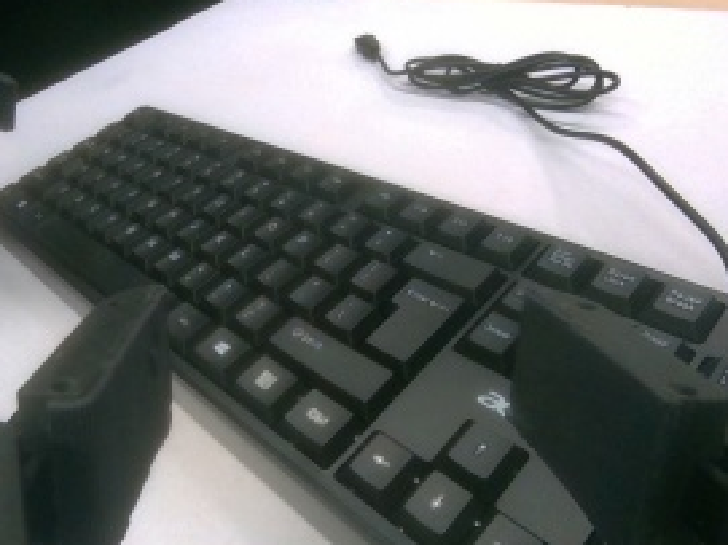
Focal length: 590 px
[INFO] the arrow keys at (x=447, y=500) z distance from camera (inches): 6.0
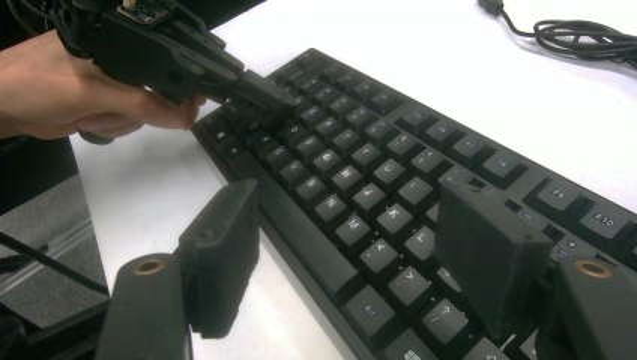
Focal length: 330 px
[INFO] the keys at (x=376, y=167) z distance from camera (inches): 7.3
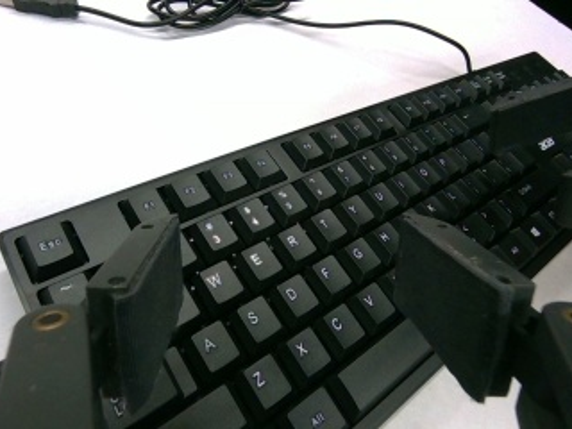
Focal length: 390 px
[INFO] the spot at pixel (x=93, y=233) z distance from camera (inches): 5.5
